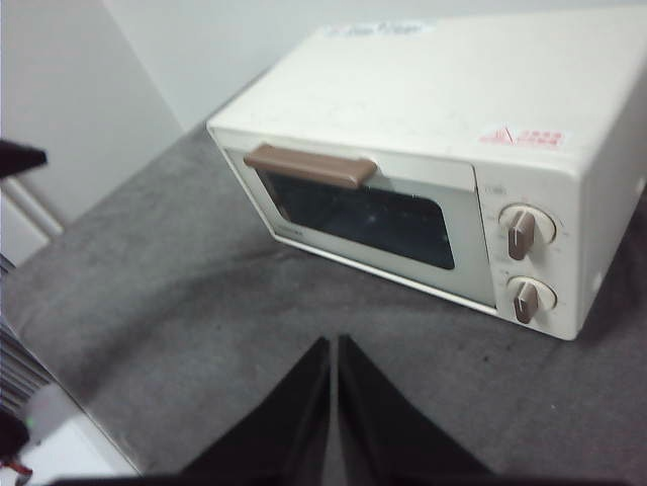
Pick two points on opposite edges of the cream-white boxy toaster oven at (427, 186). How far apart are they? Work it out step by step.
True span ≈ 27.0 cm
Endpoints: (427, 21), (427, 292)
Apparent span = 292 - 21 = 271 px
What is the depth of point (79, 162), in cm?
149.3
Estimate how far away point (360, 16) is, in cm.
86.4
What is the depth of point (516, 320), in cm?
39.2
